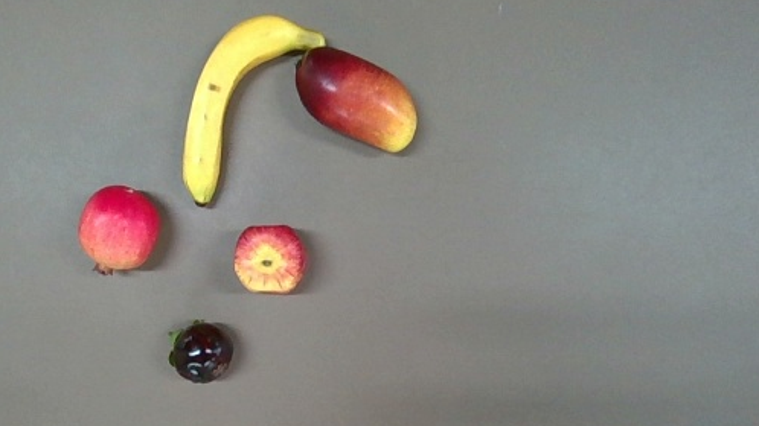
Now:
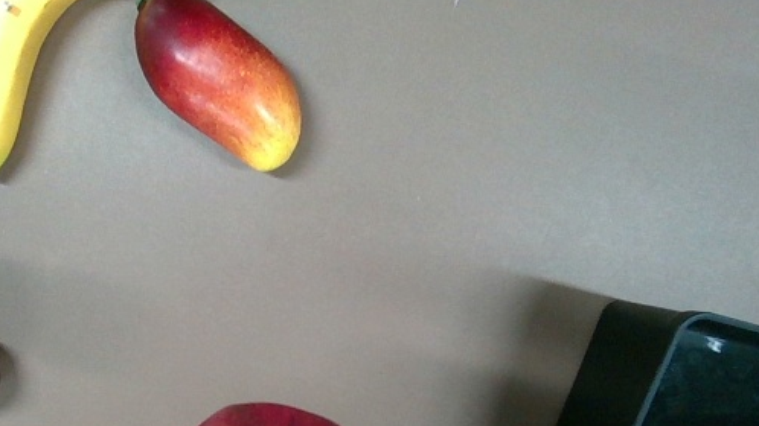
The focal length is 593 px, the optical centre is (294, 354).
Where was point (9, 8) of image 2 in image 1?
[213, 87]
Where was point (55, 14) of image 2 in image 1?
[236, 85]
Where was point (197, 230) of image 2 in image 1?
[352, 207]
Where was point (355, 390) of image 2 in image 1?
[489, 296]
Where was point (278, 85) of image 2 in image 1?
[399, 91]
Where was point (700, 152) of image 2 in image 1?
[703, 60]
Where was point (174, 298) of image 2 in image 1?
[345, 260]
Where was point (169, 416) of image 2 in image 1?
[356, 348]
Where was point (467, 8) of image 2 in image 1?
[509, 9]
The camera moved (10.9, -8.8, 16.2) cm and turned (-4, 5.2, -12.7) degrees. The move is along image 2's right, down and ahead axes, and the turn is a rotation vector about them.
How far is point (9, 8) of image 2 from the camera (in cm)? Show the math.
Same point in image 1: (213, 87)
Lens distortion: small
With the camera's turn undone = (213, 87) rotated by (4, -5.2, 12.7) degrees = (223, 14)
Parallax in x = 223 - 9 = 214 px
Pixels from centre = 223 - 294 = -71 px
Depth = (focal length * move right - pixels from centre * move ahead) / parallax = (593 * 10.9 - (-71) * 16.2) / 214 = (6463.7 - (-1150.2)) / 214 = 7613.9 / 214 = 35.6 cm
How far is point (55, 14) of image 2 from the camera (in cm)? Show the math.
Same point in image 1: (236, 85)
Lens distortion: small
With the camera's turn undone = (236, 85) rotated by (4, -5.2, 12.7) degrees = (247, 18)
Parallax in x = 247 - 55 = 192 px
Pixels from centre = 247 - 294 = -47 px
Depth = (focal length * move right - pixels from centre * move ahead) / parallax = (593 * 10.9 - (-47) * 16.2) / 192 = (6463.7 - (-761.4)) / 192 = 7225.1 / 192 = 37.6 cm
